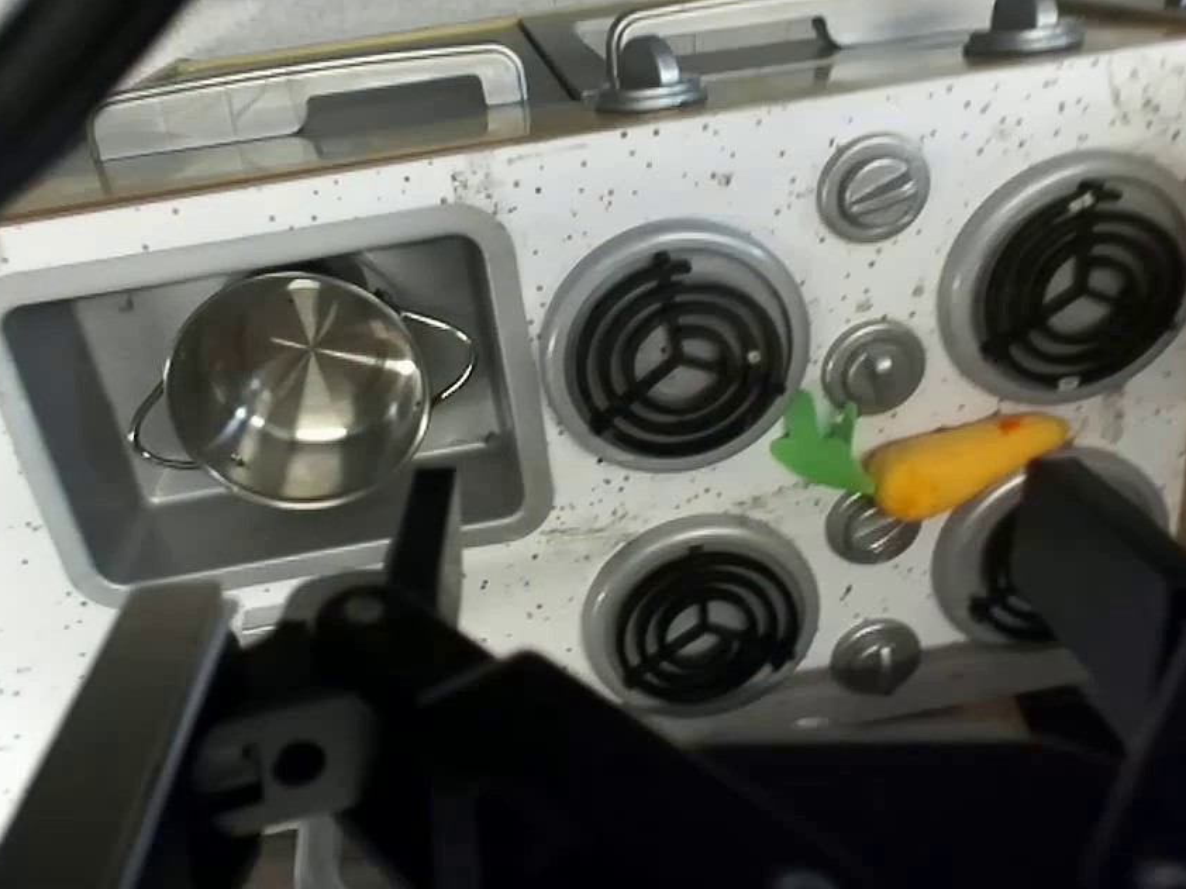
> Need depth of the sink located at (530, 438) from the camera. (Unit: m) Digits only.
0.541
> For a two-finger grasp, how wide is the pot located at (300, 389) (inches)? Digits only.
5.2
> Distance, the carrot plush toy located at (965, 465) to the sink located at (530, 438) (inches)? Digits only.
9.1
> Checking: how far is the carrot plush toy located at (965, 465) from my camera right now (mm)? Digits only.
549
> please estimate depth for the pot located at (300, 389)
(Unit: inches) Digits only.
20.8
